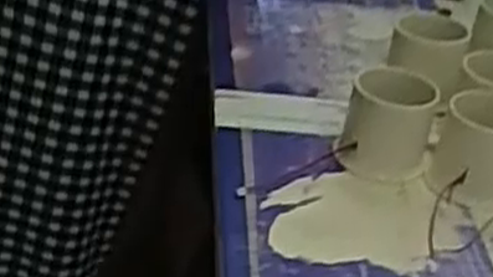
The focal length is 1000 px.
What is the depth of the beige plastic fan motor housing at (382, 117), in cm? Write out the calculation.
Edge pixels: (402, 68), (372, 180)
Actual size ≈ 6.8 cm
Size in pixels = √((402 - 372)² + (180 - 68)²) = 116 px
Depth = focal length · actual size / size in pixels = 1000 · 6.8 / 116 = 58.6 cm
